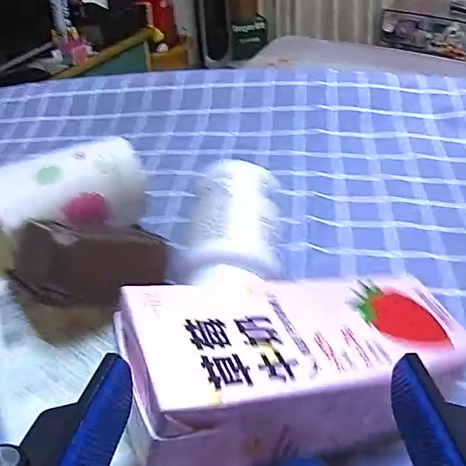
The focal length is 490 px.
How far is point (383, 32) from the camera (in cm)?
232.0
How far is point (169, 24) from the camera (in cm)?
221.2
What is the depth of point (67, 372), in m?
0.171
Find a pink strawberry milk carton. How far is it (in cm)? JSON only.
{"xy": [249, 375], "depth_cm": 12.7}
